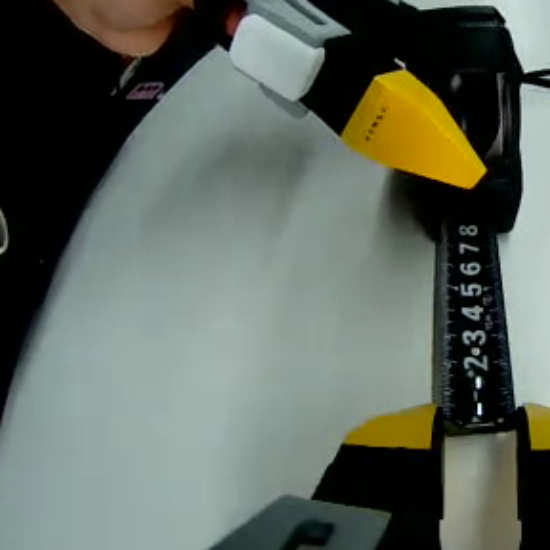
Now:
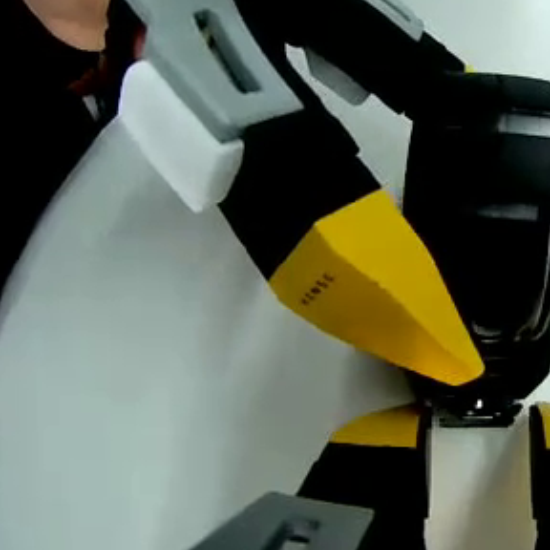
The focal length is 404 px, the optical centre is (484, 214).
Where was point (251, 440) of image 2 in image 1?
[302, 303]
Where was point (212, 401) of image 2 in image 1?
[268, 285]
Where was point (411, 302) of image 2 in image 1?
[418, 113]
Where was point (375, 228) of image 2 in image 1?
[393, 75]
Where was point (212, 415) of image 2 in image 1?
[268, 295]
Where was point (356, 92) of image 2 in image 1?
hidden
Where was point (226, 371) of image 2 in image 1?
[278, 261]
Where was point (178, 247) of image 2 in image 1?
[224, 192]
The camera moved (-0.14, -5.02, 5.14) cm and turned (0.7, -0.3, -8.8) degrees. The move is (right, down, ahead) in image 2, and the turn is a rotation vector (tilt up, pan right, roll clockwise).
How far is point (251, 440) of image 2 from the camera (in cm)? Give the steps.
Same point in image 1: (302, 303)
Lens distortion: too large to triangulate
Depth by eye ≈ 10.6 cm
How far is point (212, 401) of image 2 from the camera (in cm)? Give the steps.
Same point in image 1: (268, 285)
Lens distortion: too large to triangulate
Depth by eye ≈ 11.2 cm
